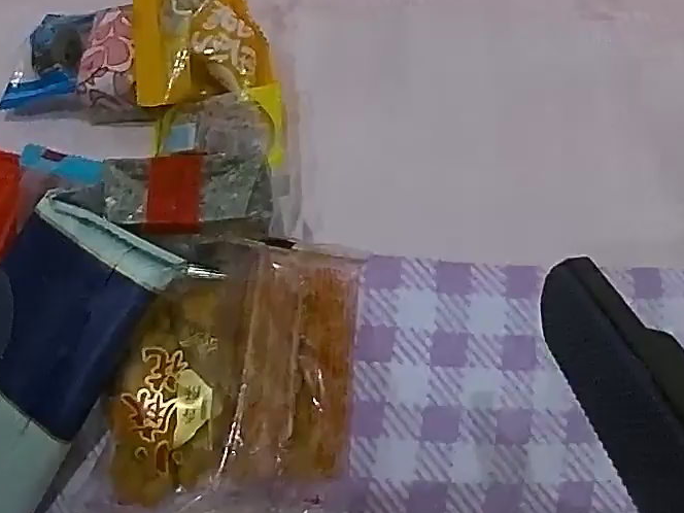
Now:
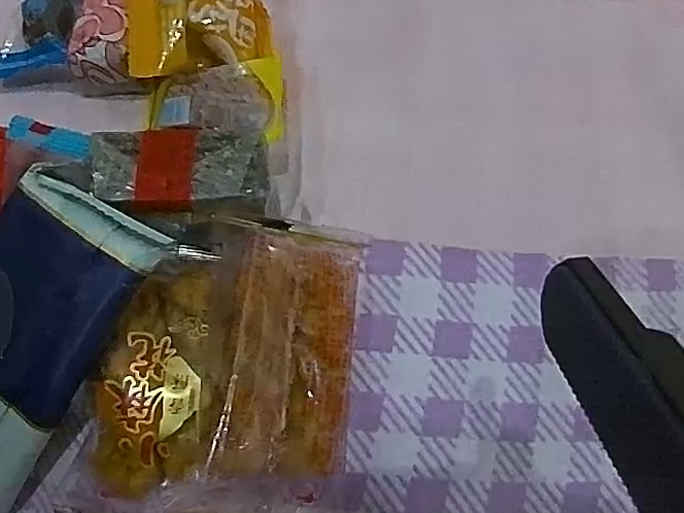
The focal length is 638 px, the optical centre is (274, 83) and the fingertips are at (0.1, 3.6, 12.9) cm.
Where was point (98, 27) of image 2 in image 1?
[105, 57]
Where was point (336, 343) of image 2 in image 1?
[338, 354]
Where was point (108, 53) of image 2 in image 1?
[116, 82]
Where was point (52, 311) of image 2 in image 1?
[65, 326]
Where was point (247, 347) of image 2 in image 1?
[255, 359]
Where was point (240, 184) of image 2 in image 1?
[245, 206]
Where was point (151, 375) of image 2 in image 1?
[165, 387]
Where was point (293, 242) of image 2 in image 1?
[295, 259]
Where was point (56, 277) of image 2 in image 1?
[71, 297]
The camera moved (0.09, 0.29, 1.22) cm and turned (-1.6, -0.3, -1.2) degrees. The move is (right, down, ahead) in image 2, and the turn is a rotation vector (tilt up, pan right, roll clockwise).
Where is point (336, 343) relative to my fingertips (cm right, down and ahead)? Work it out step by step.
In image 1: (338, 354)
Lens distortion: too large to triangulate
Depth by eye ≈ 17.9 cm
Right of the camera ≈ 1.9 cm
Down from the camera ≈ 7.8 cm
From the fingertips = (right, down, depth) - fingertips = (1.9, 7.8, 17.9) - (0.1, 3.6, 12.9) = (1.8, 4.2, 5.0) cm
Between the fingers? no
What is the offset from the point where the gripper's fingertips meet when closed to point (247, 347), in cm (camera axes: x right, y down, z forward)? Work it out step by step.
In image 1: (255, 359)
Lens distortion: too large to triangulate
Depth by eye ≈ 17.2 cm
Right of the camera ≈ -0.8 cm
Down from the camera ≈ 7.6 cm
From the fingertips = (right, down, depth) - fingertips = (-0.8, 7.6, 17.2) - (0.1, 3.6, 12.9) = (-0.9, 4.0, 4.3) cm
Between the fingers? no
